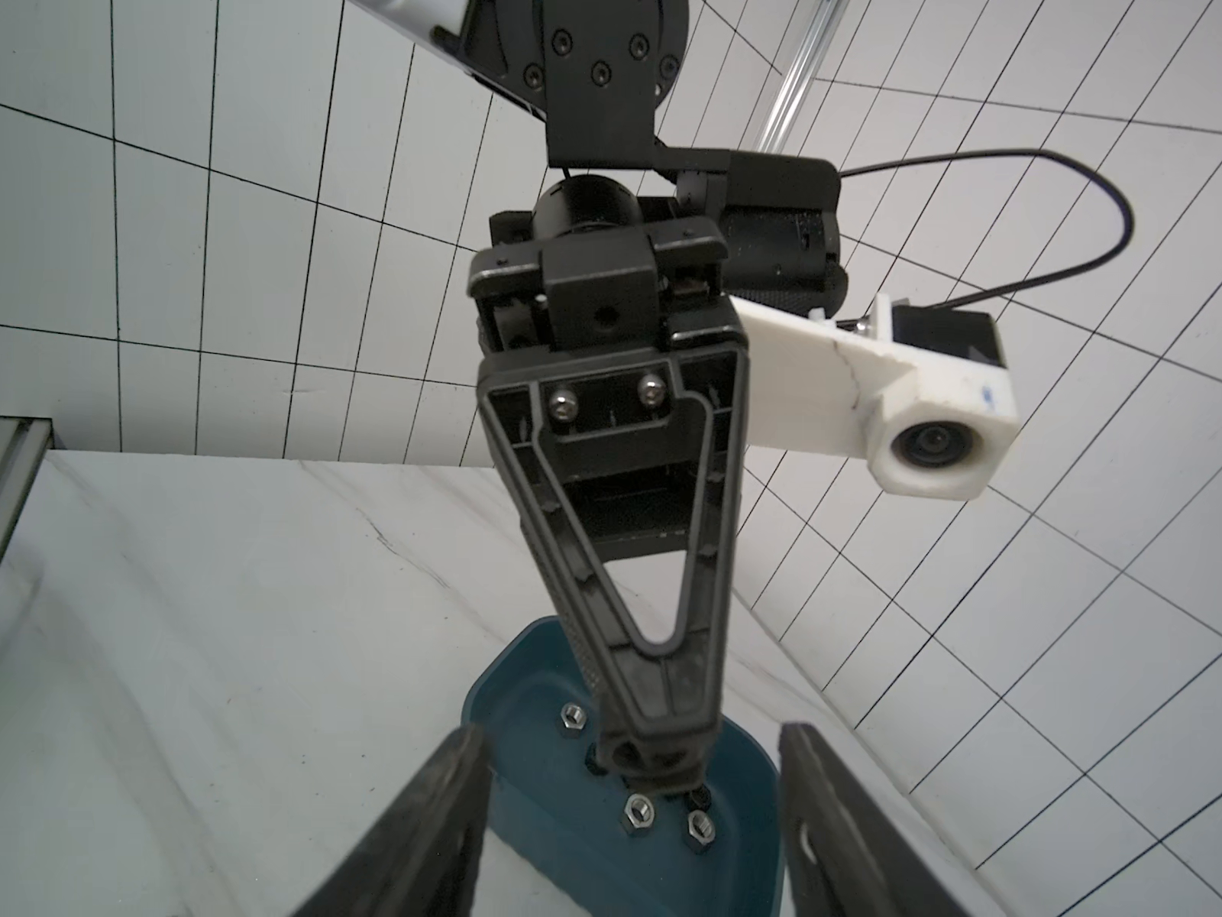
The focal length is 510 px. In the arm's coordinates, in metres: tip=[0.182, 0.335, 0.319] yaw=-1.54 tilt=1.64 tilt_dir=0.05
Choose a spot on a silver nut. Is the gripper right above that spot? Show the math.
Silver nut: at (697, 823)
Spot straight below the gripper: (636, 753)
Error right in the image ≈ 0.172 m
Error up in the image ≈ 0.214 m (measured in the arm's xy plane; from this camera angle, the point appears below the landing spot)
Image right, in the arm's axes = (cos(yaw), sin(yaw)) = (cos(-1.54), sin(-1.54)) = (0.031, -1.000)
Image up, in the arm's axes = (-sin(yaw), cos(yaw)) = (1.000, 0.031)
Move = error right × image right + error up × image up = 0.172 × (0.031, -1.000) + 0.214 × (1.000, 0.031) = (0.219, -0.165) m
New position = tip + move = (0.182, 0.335) + (0.219, -0.165) = (0.401, 0.170) m
Length of the move = √(0.219² + (-0.165)²) = 0.274 m
Lined up (within 0.02 m)? 0.274 ≥ 0.02, so no
